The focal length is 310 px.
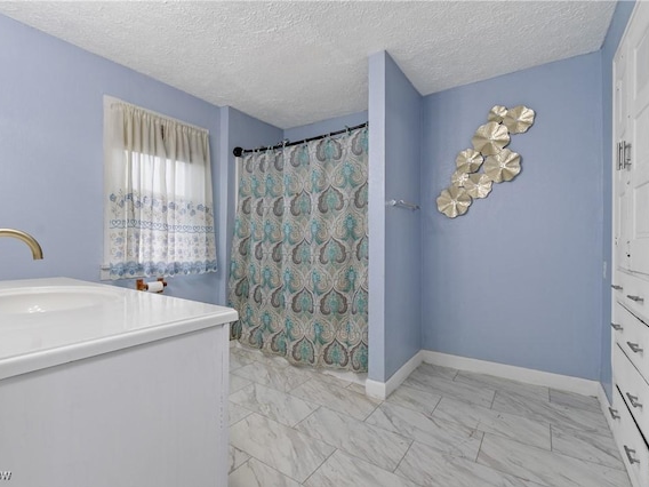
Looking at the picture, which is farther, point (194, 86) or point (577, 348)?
point (194, 86)

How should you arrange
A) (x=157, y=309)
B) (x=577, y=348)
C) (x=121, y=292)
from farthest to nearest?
(x=577, y=348) > (x=121, y=292) > (x=157, y=309)

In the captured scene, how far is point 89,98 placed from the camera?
195 cm

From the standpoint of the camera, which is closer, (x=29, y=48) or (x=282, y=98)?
(x=29, y=48)

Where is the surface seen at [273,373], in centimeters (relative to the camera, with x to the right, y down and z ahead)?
(-38, 95, 228)

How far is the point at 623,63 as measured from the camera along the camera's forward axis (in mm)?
1534

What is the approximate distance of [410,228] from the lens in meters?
2.41

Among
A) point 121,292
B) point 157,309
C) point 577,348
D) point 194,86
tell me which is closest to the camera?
point 157,309

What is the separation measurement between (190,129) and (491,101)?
2.34m

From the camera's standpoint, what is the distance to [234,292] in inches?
110

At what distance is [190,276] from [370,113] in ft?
6.16

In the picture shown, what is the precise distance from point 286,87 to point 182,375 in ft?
7.63

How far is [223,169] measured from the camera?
280 cm

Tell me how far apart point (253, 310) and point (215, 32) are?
2038 millimetres

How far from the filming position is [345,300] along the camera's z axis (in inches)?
90.5

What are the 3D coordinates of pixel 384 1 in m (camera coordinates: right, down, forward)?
(0.30, -1.22, 1.60)

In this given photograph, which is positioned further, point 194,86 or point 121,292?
point 194,86

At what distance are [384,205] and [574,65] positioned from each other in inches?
60.8

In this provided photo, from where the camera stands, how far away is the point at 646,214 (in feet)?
4.00

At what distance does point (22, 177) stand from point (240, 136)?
1665 millimetres

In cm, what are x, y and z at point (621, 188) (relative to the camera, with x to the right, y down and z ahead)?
(145, -27, 159)

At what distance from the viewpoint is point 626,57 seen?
1.48 m

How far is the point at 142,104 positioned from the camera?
224cm
